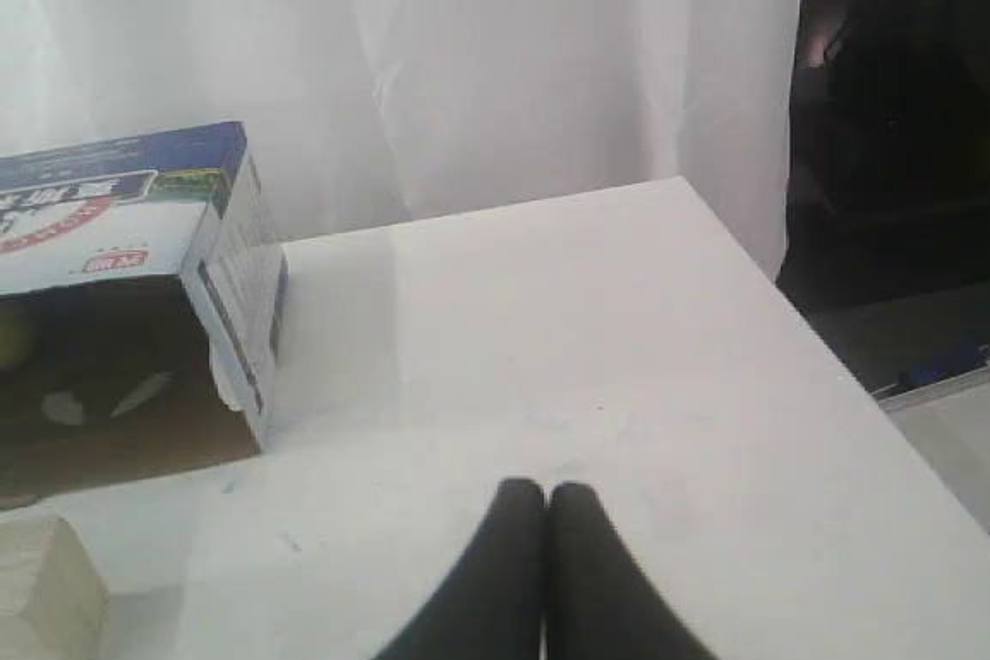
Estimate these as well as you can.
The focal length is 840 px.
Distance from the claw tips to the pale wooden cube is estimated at 13.9 inches.
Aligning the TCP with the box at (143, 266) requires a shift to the left.
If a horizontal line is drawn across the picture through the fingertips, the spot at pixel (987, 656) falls below it.
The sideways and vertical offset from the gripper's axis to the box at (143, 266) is 8.2 inches left and 2.3 inches down.
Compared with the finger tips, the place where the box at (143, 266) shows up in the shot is higher.
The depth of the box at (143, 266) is 17.7 inches.
